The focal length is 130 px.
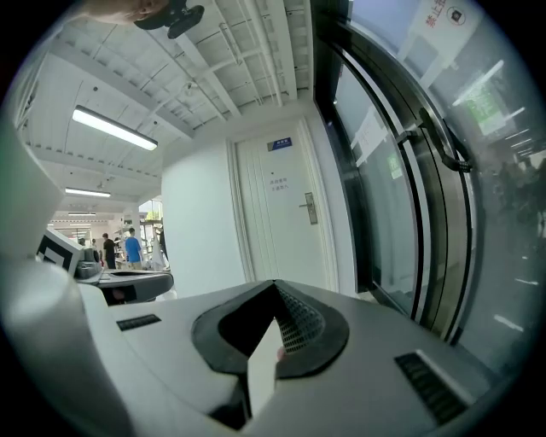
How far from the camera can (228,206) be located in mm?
1483

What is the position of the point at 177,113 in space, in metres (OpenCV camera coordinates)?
(-1.404, -1.525, 1.283)

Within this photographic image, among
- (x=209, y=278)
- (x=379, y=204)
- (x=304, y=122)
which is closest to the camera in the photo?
(x=379, y=204)

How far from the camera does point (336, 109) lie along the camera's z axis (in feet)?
3.49

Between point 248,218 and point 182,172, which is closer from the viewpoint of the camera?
point 248,218

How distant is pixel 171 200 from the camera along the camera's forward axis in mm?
1734

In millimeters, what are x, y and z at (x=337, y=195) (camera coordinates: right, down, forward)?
(649, -229, 1231)

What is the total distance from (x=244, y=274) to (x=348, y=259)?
3.835 ft

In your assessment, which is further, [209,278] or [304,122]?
[209,278]

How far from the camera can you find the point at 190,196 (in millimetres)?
1630

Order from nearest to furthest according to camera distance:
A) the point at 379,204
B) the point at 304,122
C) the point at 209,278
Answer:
the point at 379,204 → the point at 304,122 → the point at 209,278

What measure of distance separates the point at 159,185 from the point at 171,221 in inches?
74.43

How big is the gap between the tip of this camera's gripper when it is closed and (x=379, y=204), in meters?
1.09

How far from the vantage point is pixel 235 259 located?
4.768ft

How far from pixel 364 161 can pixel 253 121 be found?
4.598 ft

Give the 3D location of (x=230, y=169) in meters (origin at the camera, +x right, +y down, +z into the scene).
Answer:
(-0.532, -0.602, 1.487)

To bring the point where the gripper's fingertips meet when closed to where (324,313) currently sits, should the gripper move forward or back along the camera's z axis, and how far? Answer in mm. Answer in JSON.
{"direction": "back", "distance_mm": 48}

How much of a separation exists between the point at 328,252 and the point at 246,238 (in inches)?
35.83

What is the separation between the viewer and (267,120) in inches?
55.21

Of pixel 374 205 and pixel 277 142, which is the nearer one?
pixel 374 205

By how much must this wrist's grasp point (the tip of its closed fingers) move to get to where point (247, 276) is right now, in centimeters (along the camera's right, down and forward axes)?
(-30.2, 64.2, 132.5)

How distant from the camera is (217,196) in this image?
1522mm

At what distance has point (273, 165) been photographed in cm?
141.4

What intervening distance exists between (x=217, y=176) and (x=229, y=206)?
0.45 m

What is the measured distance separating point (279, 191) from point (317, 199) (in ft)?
1.38

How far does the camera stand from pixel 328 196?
125.0 cm

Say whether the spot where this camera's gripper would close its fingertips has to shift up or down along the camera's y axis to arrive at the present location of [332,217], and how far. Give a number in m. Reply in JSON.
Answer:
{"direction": "up", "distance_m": 0.063}
